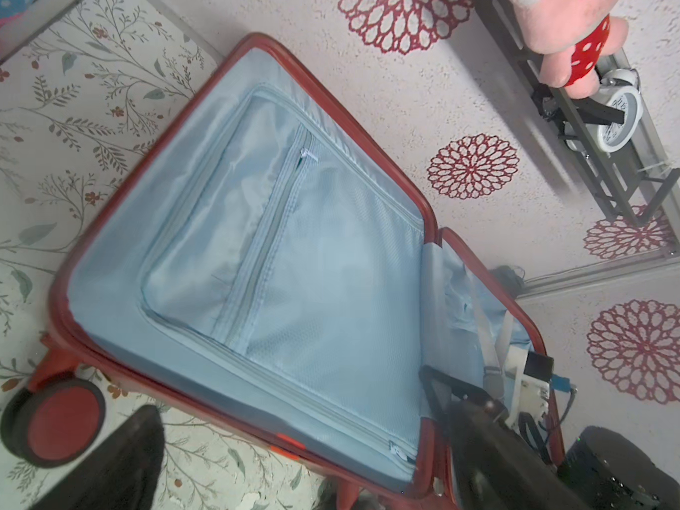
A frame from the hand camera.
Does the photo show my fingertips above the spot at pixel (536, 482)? yes
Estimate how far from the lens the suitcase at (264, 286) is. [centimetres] 32
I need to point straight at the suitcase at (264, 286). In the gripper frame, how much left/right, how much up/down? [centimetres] left 5, then down 10
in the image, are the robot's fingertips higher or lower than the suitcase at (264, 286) lower
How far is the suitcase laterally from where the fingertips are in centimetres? left 5
